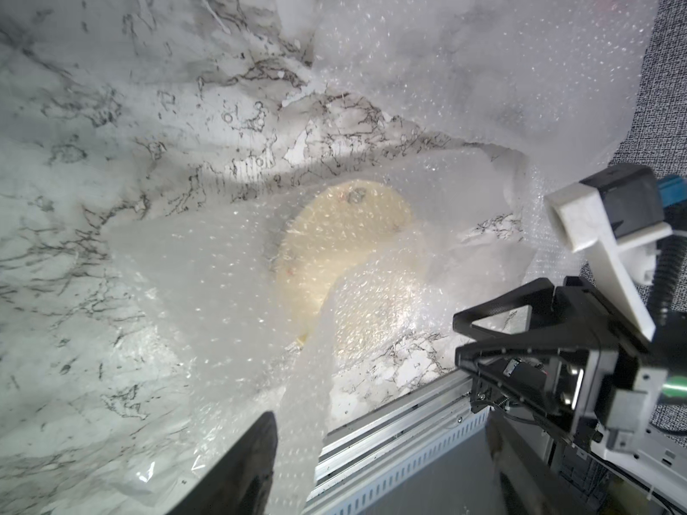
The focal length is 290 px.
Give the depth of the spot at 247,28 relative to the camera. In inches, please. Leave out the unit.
7.6
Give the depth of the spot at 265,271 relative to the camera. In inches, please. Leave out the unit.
9.3
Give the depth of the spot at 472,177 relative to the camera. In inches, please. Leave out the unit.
12.9
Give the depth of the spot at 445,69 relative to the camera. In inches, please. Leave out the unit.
10.8
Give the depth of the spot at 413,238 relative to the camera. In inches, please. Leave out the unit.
11.9
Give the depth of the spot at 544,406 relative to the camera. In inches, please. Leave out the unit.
6.3
